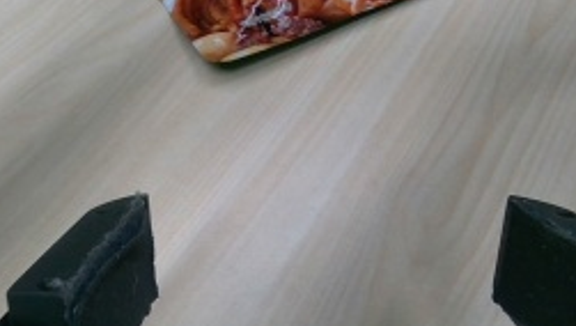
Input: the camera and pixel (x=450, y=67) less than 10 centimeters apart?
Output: no
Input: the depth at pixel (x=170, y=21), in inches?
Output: 9.9 inches
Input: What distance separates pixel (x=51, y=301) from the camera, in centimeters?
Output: 6.4 centimeters
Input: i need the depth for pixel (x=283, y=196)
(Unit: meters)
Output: 0.176 meters
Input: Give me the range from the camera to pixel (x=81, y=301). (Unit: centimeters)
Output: 6.7 centimeters
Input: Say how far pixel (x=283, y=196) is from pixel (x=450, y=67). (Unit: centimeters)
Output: 9.1 centimeters
